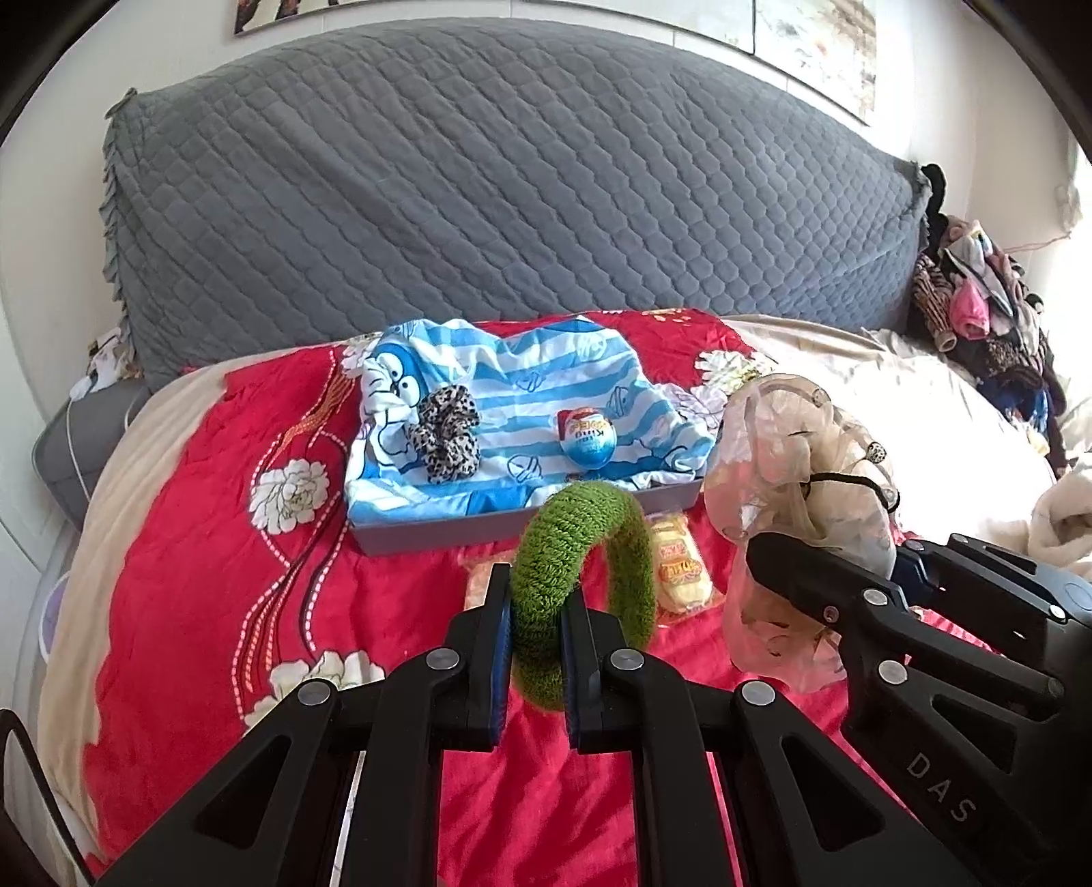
Determine whether the blue toy egg is narrower than 28 millimeters. (Y/N) -> N
Camera-wise, the grey quilted cover or the green scrunchie, which is closer? -> green scrunchie
